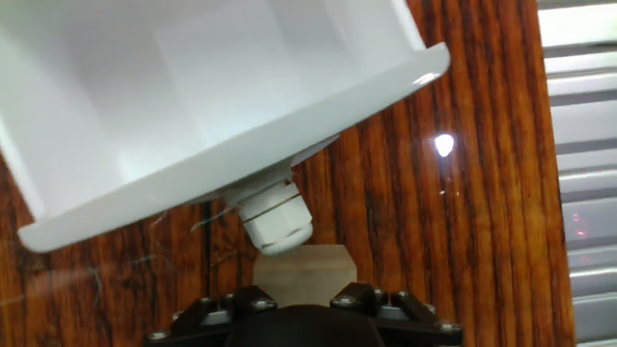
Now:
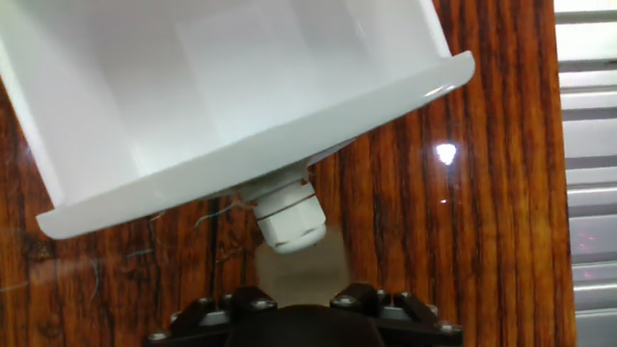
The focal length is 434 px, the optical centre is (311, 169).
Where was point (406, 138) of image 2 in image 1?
[395, 132]
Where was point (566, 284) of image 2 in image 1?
[562, 271]
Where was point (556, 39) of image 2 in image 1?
[540, 25]
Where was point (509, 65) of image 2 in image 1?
[494, 54]
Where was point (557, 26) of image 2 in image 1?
[542, 12]
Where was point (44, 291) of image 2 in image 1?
[41, 303]
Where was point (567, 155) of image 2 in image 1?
[558, 141]
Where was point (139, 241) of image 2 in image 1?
[132, 248]
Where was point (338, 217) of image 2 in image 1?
[331, 214]
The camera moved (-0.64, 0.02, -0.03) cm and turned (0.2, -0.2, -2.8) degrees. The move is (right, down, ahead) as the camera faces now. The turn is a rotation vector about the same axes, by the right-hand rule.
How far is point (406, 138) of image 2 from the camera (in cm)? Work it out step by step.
Same point in image 1: (395, 132)
Lens distortion: small
Without the rotation = (395, 132) rotated by (-0.2, 0.2, 2.8) degrees = (398, 138)
Disparity in x = 398 − 406 = -8 px, too small to triangulate
Estimated depth ≈ 34.3 cm
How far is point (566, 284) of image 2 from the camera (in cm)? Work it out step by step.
Same point in image 1: (562, 271)
Lens distortion: small
Without the rotation = (562, 271) rotated by (-0.2, 0.2, 2.8) degrees = (559, 285)
Disparity in x = 559 − 566 = -7 px, too small to triangulate
Estimated depth ≈ 35.2 cm
